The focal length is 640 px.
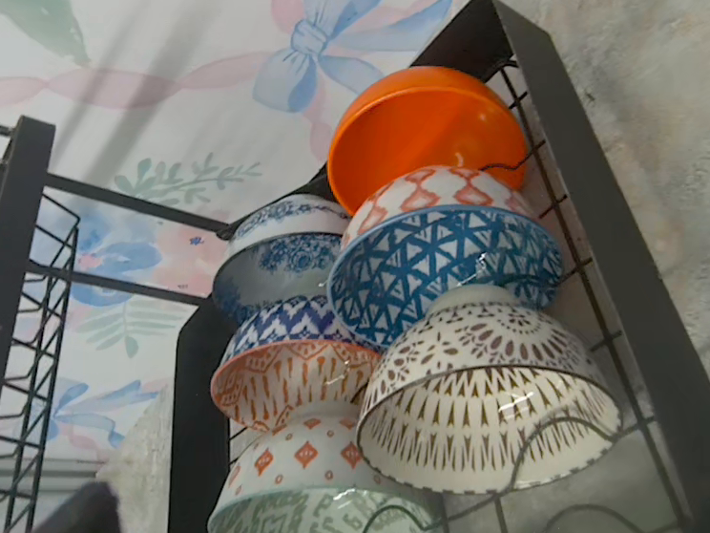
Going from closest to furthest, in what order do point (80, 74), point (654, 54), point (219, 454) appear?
point (654, 54) → point (80, 74) → point (219, 454)

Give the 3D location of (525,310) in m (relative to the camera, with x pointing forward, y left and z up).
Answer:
(0.267, -0.071, -0.016)

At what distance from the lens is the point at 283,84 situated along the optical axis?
0.522 m

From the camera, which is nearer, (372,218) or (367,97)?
(372,218)

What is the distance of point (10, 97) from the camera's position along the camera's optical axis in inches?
19.46

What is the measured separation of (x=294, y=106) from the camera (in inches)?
21.37

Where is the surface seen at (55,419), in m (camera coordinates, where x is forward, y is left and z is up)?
(0.850, 0.358, -0.164)

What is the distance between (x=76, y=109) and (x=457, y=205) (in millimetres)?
365

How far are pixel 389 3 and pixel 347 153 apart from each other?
0.180 meters

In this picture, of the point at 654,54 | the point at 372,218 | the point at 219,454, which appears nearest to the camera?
the point at 372,218

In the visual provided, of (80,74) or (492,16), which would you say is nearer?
(492,16)

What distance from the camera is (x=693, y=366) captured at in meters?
0.246

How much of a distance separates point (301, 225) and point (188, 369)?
24.5cm

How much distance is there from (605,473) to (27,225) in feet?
0.980

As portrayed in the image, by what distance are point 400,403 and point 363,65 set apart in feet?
0.958

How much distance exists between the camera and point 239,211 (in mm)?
631

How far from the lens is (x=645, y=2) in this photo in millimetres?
324

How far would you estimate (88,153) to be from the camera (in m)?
0.546

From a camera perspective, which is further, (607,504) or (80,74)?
(80,74)

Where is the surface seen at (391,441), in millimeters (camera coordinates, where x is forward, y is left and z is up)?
(324, -19, -76)

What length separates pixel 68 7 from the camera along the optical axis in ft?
1.459

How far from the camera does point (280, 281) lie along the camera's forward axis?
0.482m

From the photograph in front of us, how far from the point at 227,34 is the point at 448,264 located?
0.285 m
